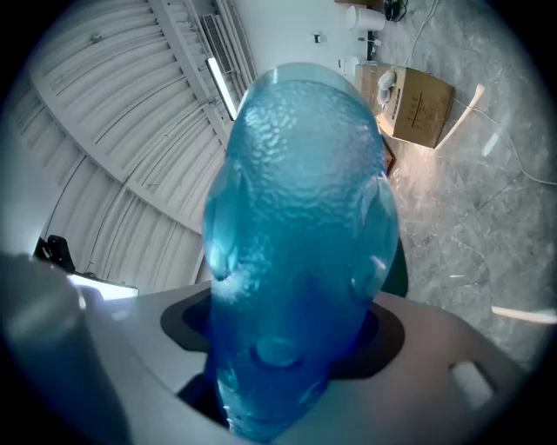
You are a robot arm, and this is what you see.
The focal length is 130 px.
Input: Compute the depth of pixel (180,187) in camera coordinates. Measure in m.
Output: Somewhere near 1.620 metres.
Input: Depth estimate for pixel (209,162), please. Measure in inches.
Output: It's about 81.0 inches away.
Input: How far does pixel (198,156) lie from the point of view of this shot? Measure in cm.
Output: That's 182.1 centimetres.
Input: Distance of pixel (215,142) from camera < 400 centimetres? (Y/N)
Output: Y
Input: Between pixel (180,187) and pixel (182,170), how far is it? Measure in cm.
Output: They're about 24.1 centimetres apart.
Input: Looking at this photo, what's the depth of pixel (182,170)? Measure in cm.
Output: Close to 159.4 centimetres.
